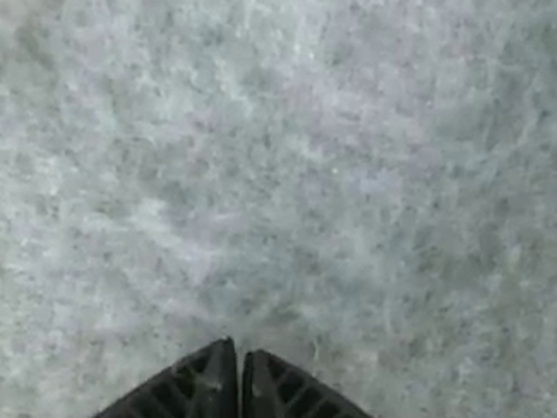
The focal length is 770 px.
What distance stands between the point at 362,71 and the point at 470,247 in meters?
0.034

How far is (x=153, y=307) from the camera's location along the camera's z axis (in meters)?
0.122

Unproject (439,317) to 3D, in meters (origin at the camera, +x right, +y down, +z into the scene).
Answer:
(0.027, 0.018, 0.128)

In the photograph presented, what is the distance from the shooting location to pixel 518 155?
12.8 centimetres

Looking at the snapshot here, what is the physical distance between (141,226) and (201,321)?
18 millimetres

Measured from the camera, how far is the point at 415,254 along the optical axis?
127 millimetres

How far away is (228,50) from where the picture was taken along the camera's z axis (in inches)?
4.84

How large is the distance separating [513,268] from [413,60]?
0.038m

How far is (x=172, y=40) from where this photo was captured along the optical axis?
0.399 ft

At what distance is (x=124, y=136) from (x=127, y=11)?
0.062 ft

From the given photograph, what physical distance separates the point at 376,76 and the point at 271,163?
0.073 ft

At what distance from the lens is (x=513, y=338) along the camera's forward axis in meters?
0.130

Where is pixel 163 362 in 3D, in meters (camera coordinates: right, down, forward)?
(-0.018, 0.024, 0.123)

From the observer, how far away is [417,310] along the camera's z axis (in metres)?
0.128

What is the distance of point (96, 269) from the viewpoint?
121mm

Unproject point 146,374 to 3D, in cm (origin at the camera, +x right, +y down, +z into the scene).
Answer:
(-2.1, 2.6, 12.3)

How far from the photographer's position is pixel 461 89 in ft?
0.417

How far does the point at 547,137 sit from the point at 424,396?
0.158 feet
